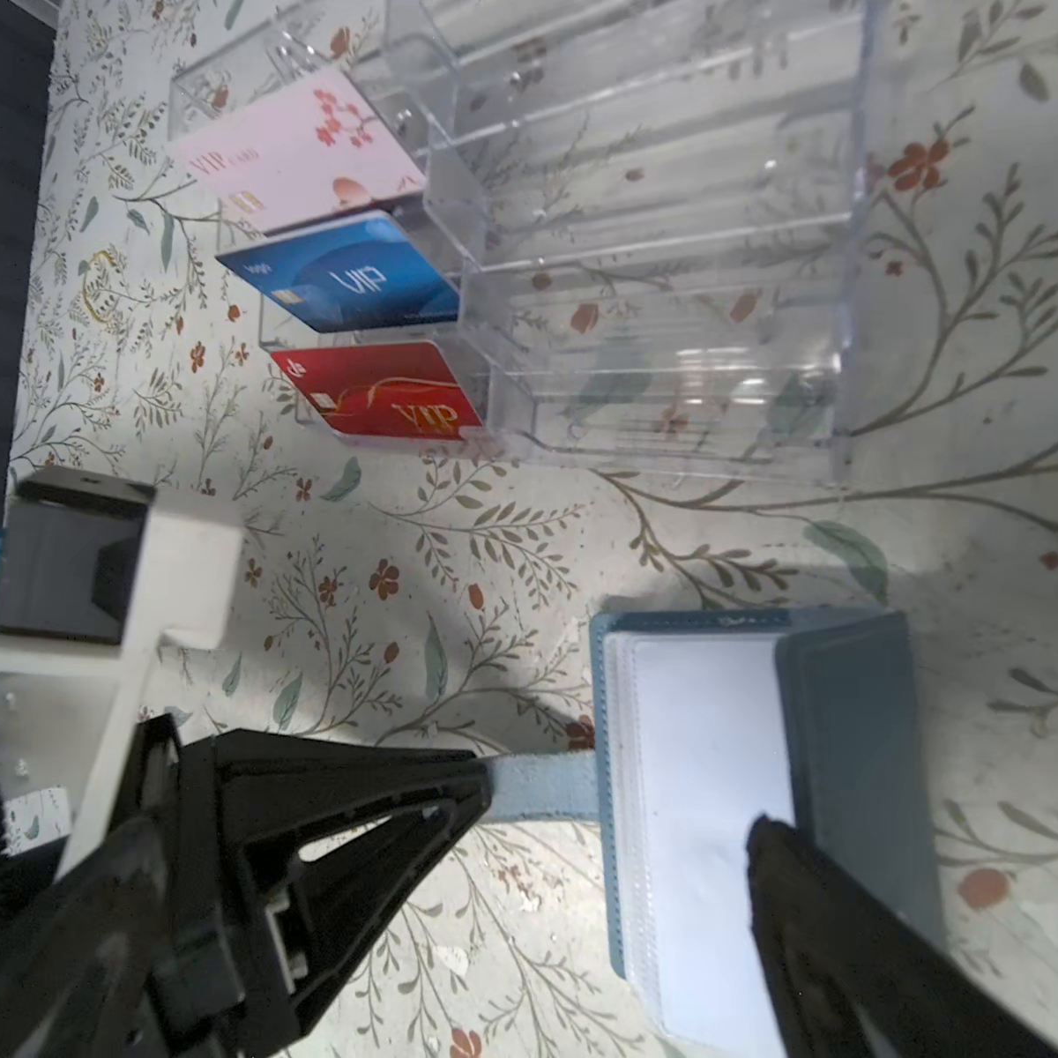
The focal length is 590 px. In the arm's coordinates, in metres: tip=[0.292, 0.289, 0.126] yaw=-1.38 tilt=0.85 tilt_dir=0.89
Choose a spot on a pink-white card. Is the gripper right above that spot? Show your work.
Pink-white card: pixel (302, 146)
Spot straight below the gripper: (628, 754)
Offset right in the picture ≈ -0.072 m
Offset up in the picture ≈ 0.165 m
Picture right, in the arm's axes = (cos(yaw), sin(yaw)) = (cos(-1.38), sin(-1.38)) = (0.190, -0.982)
Picture up, in the arm's axes = (-sin(yaw), cos(yaw)) = (0.982, 0.190)
Move = offset right · picture right + offset up · picture up = -0.072 · (0.190, -0.982) + 0.165 · (0.982, 0.190) = (0.148, 0.102) m
Goal = tip + move = (0.292, 0.289) + (0.148, 0.102) = (0.440, 0.391) m
Distance to move = √(0.148² + 0.102²) = 0.180 m
Lined up (within 0.02 m)? 0.180 ≥ 0.02, so no
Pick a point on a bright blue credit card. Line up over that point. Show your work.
Bright blue credit card: pixel (349, 274)
Spot straight below the gripper: (628, 754)
Offset right in the picture ≈ -0.081 m
Offset up in the picture ≈ 0.142 m
Picture right, in the arm's axes = (cos(yaw), sin(yaw)) = (cos(-1.38), sin(-1.38)) = (0.190, -0.982)
Picture up, in the arm's axes = (-sin(yaw), cos(yaw)) = (0.982, 0.190)
Move = offset right · picture right + offset up · picture up = -0.081 · (0.190, -0.982) + 0.142 · (0.982, 0.190) = (0.124, 0.107) m
Goal = tip + move = (0.292, 0.289) + (0.124, 0.107) = (0.416, 0.396) m
Distance to move = √(0.124² + 0.107²) = 0.164 m
Already lined up (within 0.02 m)? 0.164 ≥ 0.02, so no
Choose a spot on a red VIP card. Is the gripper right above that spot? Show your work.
Red VIP card: pixel (384, 393)
Spot straight below the gripper: (628, 754)
Offset right in the picture ≈ -0.089 m
Offset up in the picture ≈ 0.112 m
Picture right, in the arm's axes = (cos(yaw), sin(yaw)) = (cos(-1.38), sin(-1.38)) = (0.190, -0.982)
Picture up, in the arm's axes = (-sin(yaw), cos(yaw)) = (0.982, 0.190)
Move = offset right · picture right + offset up · picture up = -0.089 · (0.190, -0.982) + 0.112 · (0.982, 0.190) = (0.093, 0.109) m
Goal = tip + move = (0.292, 0.289) + (0.093, 0.109) = (0.385, 0.398) m
Distance to move = √(0.093² + 0.109²) = 0.143 m
Lined up (within 0.02 m)? 0.143 ≥ 0.02, so no
